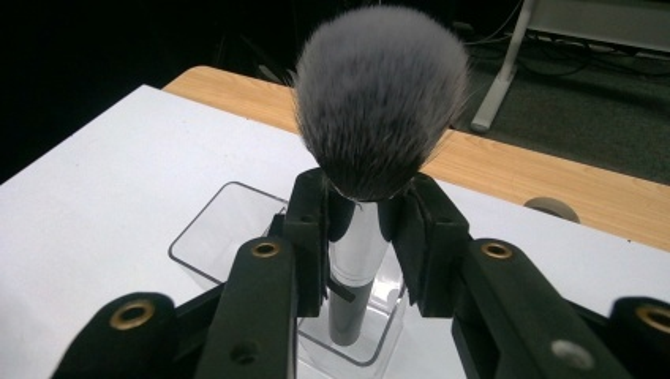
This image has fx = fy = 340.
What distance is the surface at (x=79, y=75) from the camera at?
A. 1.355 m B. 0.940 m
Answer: B. 0.940 m
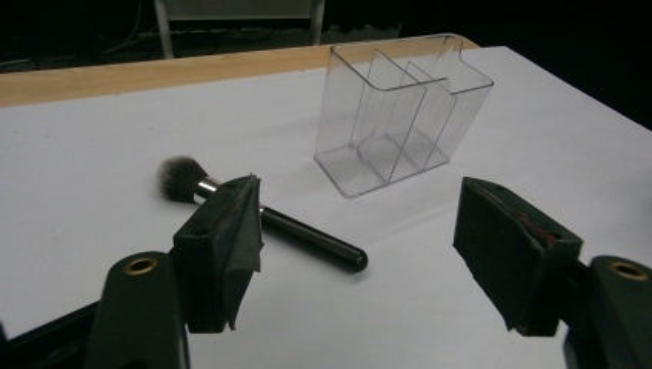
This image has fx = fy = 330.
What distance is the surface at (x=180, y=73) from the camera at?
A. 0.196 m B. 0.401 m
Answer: B. 0.401 m
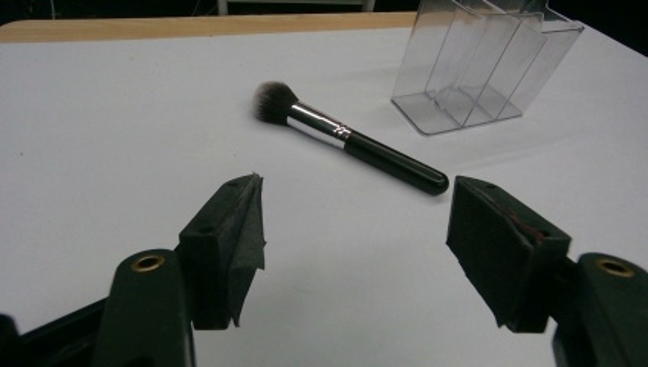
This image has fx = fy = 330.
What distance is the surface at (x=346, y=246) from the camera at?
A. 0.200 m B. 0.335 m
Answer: A. 0.200 m
